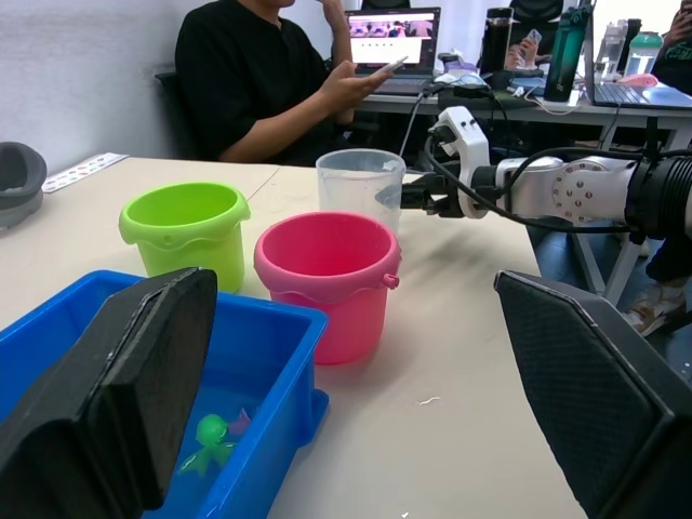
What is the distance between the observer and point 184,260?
38.6cm

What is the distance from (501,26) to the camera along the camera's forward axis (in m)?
1.30

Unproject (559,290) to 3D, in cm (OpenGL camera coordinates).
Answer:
(4.2, -0.6, -8.0)

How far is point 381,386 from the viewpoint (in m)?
0.33

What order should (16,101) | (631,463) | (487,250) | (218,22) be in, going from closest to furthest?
(631,463)
(487,250)
(16,101)
(218,22)

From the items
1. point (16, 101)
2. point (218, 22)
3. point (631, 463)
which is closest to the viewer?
point (631, 463)

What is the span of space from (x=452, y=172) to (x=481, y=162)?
0.03 m

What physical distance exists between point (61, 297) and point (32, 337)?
0.106 feet

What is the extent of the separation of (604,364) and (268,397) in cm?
18.4

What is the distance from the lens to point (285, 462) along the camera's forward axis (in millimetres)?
263

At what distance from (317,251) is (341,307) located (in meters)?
0.10

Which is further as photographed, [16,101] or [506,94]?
[506,94]

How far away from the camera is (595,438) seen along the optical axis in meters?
0.07

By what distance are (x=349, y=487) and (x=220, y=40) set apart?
95.6 cm

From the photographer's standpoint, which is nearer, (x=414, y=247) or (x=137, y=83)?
(x=414, y=247)

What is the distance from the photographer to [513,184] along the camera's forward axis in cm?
42.2

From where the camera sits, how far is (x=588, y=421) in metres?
0.07

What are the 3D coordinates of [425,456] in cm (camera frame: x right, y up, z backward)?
(5.6, -13.3, -27.9)

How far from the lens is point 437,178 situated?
0.48 metres

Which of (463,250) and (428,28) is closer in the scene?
(463,250)

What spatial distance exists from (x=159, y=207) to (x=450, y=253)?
0.33 meters

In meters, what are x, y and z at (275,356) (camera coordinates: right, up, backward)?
(-0.046, -0.070, -0.300)

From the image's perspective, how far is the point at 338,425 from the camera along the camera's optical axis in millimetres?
302
